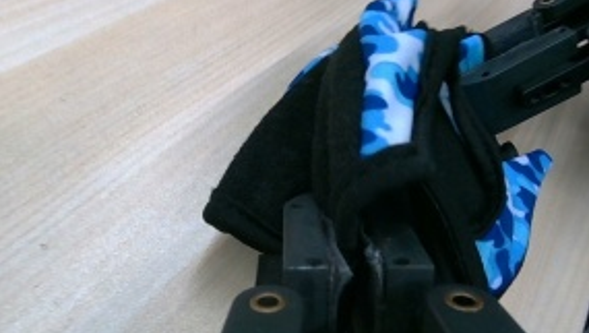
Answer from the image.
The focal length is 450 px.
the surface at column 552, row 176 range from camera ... 7 inches
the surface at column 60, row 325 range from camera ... 4 inches
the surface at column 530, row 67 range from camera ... 5 inches
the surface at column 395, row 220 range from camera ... 3 inches
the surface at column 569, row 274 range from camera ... 6 inches
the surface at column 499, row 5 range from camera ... 10 inches
